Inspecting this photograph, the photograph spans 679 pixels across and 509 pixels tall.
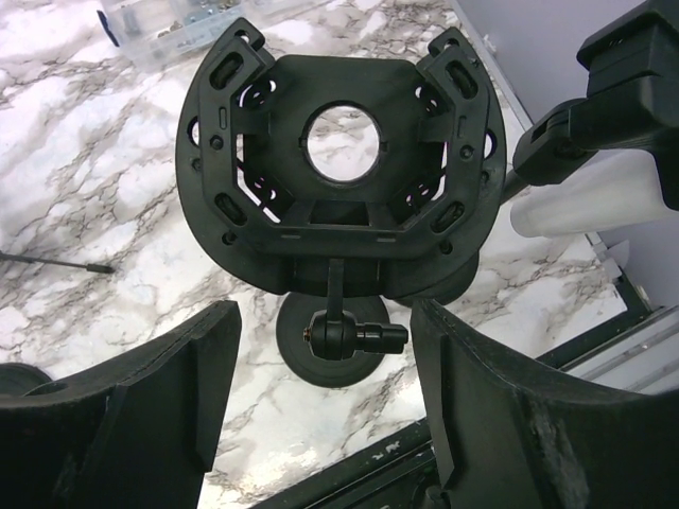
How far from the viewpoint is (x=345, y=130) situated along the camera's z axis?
439 mm

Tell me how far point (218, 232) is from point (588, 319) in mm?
405

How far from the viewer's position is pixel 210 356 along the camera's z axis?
4.59 inches

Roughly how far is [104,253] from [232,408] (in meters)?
0.201

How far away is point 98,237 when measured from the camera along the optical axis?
1.375ft

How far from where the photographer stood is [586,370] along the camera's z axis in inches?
15.98

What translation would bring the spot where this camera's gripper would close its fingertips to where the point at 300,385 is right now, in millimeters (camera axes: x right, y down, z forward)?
(-34, 104, 252)

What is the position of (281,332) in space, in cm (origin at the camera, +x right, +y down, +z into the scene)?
(-5.8, 7.3, 40.1)

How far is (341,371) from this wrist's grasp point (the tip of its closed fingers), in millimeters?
259

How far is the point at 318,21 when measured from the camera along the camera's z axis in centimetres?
45.8

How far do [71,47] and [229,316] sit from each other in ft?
1.568

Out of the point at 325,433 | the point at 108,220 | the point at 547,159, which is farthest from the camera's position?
the point at 108,220

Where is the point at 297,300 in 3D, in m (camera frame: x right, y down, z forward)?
(-0.043, 0.042, 0.402)

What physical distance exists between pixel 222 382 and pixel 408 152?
100 millimetres

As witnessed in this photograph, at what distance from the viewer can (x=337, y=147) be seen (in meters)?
0.436

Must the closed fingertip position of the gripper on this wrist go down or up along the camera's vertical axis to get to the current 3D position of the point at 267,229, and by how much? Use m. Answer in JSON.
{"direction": "up", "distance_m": 0.028}

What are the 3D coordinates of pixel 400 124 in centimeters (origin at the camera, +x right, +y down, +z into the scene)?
(2.1, -4.7, 14.7)

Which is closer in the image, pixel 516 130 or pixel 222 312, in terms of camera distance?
pixel 222 312

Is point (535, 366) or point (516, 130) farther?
point (516, 130)

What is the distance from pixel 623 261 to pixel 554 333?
11.8 cm

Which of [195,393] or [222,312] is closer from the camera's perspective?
[195,393]

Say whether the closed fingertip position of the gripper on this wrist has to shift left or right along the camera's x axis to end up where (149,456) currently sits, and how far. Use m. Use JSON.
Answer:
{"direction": "left", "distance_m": 0.032}

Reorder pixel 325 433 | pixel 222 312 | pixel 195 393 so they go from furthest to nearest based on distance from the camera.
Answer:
1. pixel 325 433
2. pixel 222 312
3. pixel 195 393

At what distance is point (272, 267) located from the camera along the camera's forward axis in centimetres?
14.2

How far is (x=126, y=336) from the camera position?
405 mm

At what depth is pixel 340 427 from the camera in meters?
0.395
